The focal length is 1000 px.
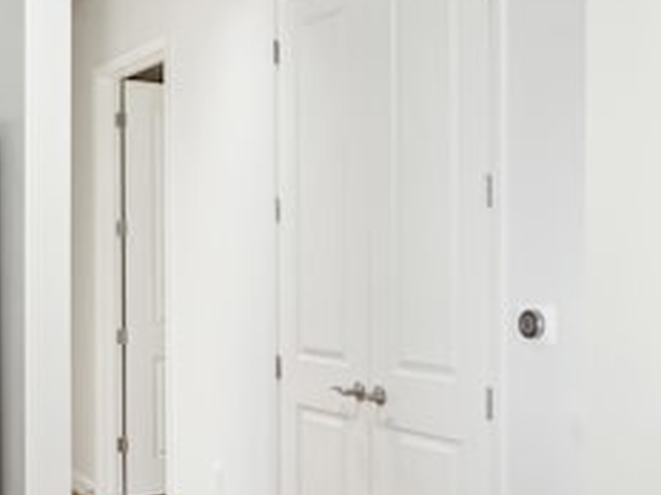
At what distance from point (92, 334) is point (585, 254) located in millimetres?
3625

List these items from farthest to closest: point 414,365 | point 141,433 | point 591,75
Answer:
point 141,433
point 414,365
point 591,75

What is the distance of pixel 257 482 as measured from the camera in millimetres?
4016

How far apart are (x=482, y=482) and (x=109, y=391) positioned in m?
3.04

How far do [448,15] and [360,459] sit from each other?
4.93ft

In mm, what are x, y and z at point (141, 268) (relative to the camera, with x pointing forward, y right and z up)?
(5527, -1036, -120)

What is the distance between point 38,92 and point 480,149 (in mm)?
1241

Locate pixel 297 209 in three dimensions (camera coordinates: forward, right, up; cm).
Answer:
(374, -12, 14)

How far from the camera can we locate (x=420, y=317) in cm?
313

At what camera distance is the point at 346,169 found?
11.4ft

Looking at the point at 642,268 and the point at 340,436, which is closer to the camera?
the point at 642,268

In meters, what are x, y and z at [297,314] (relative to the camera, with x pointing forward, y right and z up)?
(3.74, -0.12, -0.25)

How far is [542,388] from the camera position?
2.69m

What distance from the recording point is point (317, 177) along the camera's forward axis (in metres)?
3.62

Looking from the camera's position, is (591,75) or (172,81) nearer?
(591,75)

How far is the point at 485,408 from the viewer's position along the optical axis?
2877mm

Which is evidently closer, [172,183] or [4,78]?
[4,78]

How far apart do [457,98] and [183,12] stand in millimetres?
1930

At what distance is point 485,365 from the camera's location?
2887 mm

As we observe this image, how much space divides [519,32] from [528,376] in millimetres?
960

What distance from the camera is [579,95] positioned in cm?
258

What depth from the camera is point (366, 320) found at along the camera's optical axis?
337cm

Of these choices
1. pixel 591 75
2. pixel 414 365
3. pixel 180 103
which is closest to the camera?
pixel 591 75
